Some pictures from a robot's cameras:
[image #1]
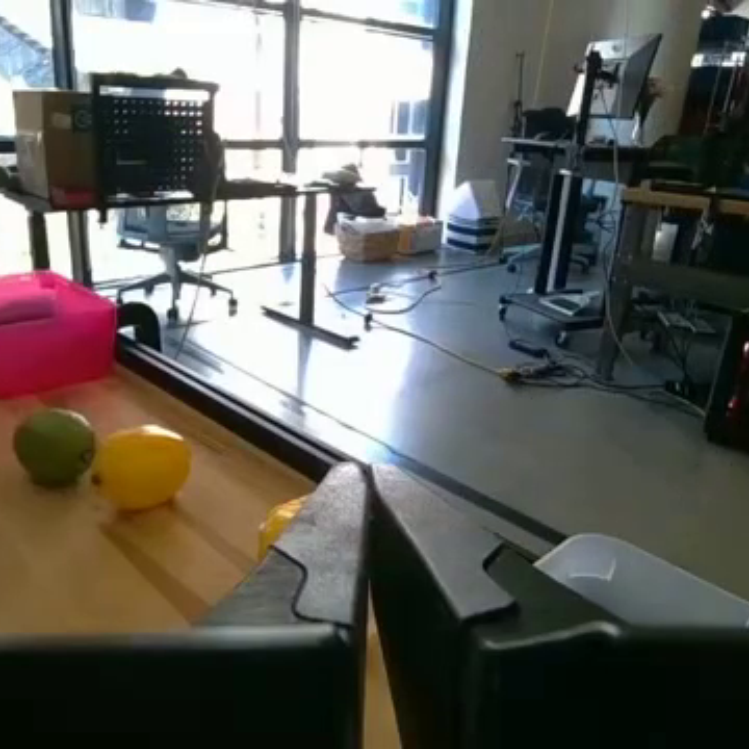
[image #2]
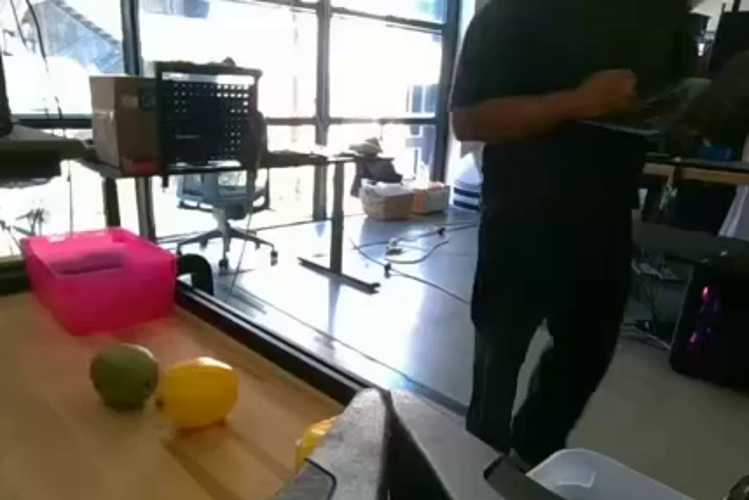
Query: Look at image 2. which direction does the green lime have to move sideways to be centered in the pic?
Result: right
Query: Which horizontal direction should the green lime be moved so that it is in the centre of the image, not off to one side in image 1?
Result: right
